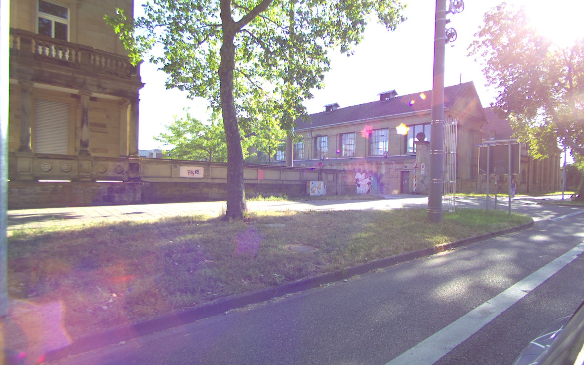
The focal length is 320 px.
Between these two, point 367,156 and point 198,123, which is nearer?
point 198,123

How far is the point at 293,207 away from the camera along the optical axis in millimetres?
11425

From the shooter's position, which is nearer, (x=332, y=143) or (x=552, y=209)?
(x=552, y=209)

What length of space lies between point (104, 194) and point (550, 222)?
16826 millimetres

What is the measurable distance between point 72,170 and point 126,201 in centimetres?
205

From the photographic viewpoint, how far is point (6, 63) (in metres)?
2.96

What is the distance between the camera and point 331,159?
36642 mm

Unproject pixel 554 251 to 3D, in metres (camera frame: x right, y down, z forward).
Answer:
(5.75, 1.46, 7.22)

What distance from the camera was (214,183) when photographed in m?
14.9

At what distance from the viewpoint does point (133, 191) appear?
12308mm

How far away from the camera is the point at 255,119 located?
1303 centimetres

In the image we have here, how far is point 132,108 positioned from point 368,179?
24485mm

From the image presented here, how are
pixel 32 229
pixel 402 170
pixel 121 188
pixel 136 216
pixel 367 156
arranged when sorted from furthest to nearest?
pixel 367 156
pixel 402 170
pixel 121 188
pixel 136 216
pixel 32 229

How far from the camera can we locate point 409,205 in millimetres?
15221

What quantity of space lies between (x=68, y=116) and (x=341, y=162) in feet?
86.7

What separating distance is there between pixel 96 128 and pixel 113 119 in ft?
2.59

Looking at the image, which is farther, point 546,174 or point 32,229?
point 546,174

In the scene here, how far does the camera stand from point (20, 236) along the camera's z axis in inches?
239

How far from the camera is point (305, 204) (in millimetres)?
13971

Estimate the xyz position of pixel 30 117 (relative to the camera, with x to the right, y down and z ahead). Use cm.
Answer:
(-863, -207, 1037)

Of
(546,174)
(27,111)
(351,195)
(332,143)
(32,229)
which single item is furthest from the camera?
(546,174)

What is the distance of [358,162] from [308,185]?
15.8m

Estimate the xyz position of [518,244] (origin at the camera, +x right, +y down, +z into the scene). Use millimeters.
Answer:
(5497, 1447, 7989)
